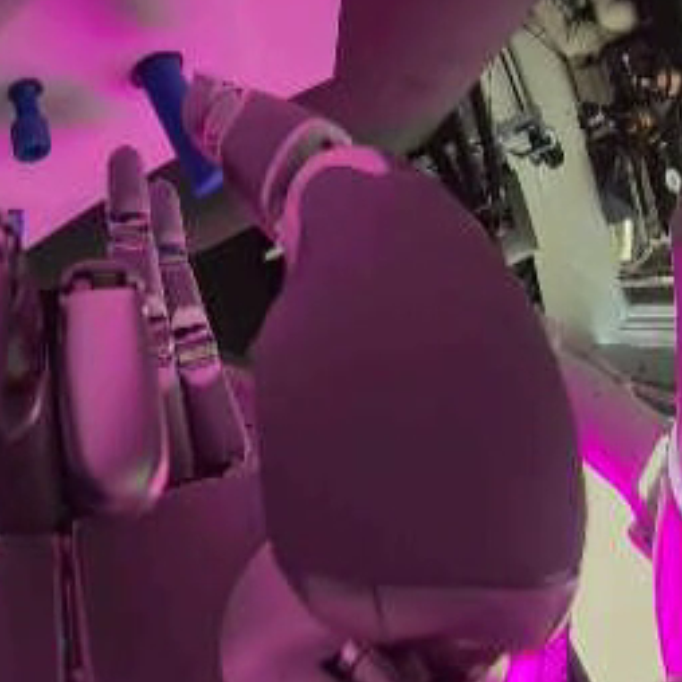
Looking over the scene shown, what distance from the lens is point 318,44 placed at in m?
0.167

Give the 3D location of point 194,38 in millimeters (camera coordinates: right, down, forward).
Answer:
(-53, -93, 110)

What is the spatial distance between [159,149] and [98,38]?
10.6 cm

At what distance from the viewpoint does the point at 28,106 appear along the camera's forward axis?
0.074 meters

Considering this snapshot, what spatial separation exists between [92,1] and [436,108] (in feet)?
1.481

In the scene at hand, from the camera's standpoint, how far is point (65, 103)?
9.6 centimetres

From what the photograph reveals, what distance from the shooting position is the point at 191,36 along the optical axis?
108mm

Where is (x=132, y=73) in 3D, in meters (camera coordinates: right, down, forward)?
(-0.076, -0.080, 0.105)

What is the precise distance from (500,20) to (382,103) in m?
0.129

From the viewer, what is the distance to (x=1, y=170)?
104 mm

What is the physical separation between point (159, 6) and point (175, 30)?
16 mm

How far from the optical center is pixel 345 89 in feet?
0.827

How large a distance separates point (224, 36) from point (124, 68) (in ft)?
0.142

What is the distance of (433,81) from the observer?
32.3cm

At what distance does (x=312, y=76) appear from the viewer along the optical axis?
203 millimetres

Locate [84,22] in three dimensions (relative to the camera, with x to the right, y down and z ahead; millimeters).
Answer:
(-73, -74, 70)

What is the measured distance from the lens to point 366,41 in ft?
0.629
